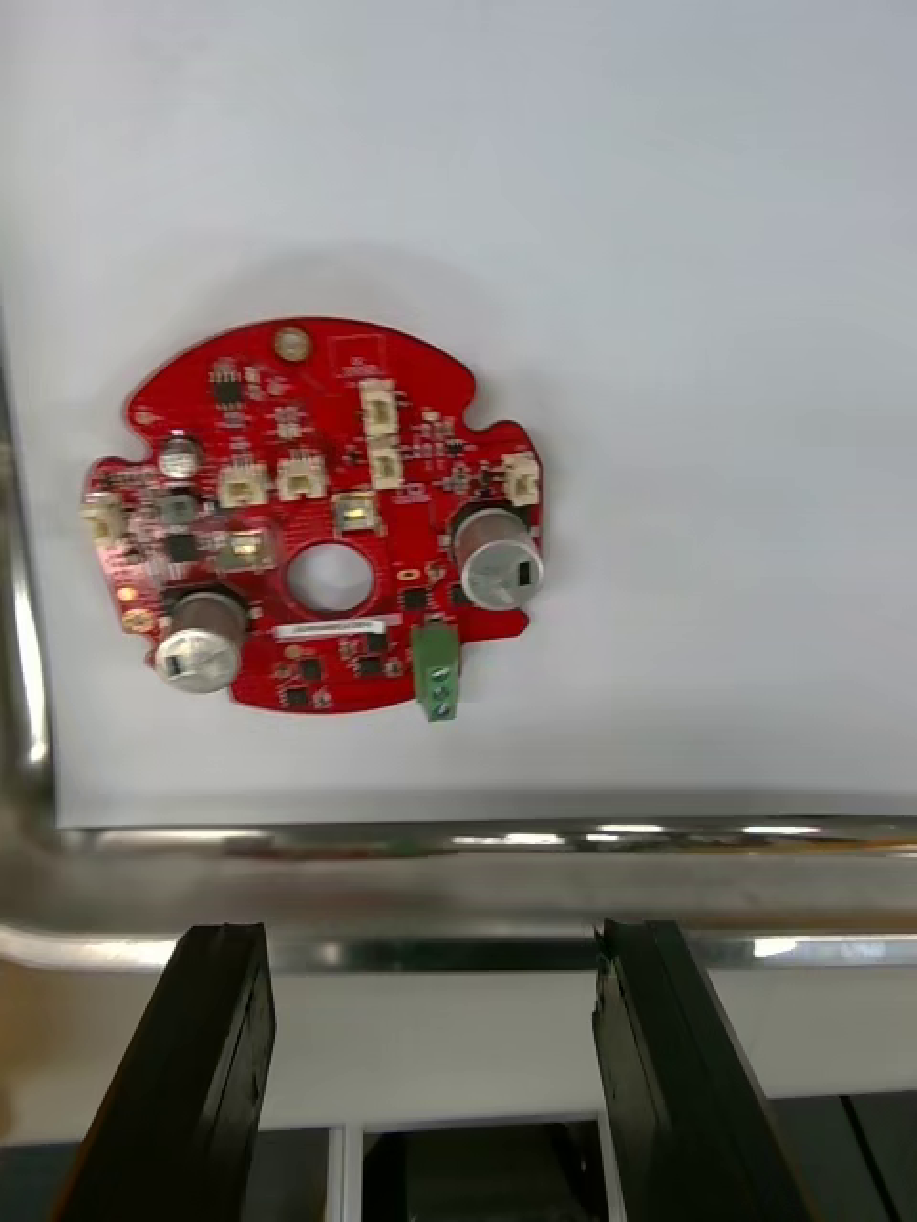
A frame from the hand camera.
**Question:** Let me know whether the round red circuit board exceeds 4 centimetres in width. Write 1 for yes and 0 for no.
**Answer:** 1

**Question:** Compute the depth of the round red circuit board in camera coordinates. I need it in centimetres. Number only.
**Answer:** 15

